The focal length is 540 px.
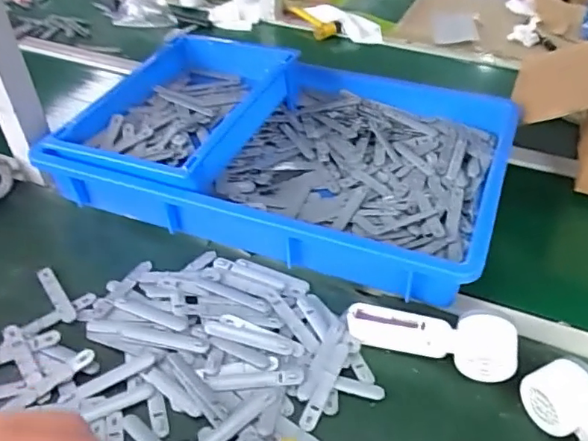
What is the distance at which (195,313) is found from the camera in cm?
60.8

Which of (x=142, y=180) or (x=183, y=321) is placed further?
(x=142, y=180)

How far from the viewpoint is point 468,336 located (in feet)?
1.800

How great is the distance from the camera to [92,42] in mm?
1195

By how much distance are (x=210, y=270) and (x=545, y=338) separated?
1.284 ft

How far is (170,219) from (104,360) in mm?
186

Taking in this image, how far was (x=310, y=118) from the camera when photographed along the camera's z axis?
84.5 centimetres

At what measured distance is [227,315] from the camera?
603mm

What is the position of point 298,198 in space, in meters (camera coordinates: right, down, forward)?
(0.006, -0.030, 0.739)

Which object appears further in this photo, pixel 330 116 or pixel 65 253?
pixel 330 116

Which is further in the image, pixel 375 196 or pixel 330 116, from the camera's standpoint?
pixel 330 116

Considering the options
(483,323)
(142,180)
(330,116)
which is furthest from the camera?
(330,116)

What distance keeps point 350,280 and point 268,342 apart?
0.121m

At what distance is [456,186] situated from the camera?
0.708 meters

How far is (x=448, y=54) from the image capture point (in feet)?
3.833

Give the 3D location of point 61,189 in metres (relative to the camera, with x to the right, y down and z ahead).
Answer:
(-0.321, -0.044, 0.770)

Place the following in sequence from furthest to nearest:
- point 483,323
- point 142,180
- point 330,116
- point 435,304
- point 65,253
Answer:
point 330,116
point 65,253
point 142,180
point 435,304
point 483,323

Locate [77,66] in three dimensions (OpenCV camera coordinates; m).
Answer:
(-0.437, -0.314, 1.126)

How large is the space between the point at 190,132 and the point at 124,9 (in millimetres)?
712

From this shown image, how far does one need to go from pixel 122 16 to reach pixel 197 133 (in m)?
0.705

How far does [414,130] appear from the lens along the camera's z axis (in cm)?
81.4

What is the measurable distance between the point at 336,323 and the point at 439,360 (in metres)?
0.115

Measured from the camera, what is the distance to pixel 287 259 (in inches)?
25.24
